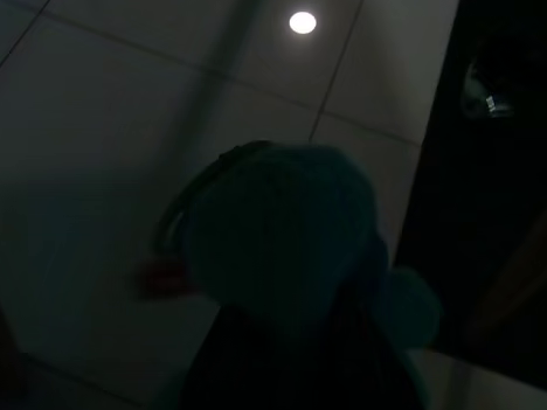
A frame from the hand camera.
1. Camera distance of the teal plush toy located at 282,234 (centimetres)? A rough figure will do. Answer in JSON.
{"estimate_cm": 8}
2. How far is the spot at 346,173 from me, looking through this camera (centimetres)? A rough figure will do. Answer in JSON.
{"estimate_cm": 9}
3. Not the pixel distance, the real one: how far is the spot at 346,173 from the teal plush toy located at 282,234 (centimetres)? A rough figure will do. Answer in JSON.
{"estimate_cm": 2}
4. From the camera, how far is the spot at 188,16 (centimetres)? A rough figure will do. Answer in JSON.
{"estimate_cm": 93}
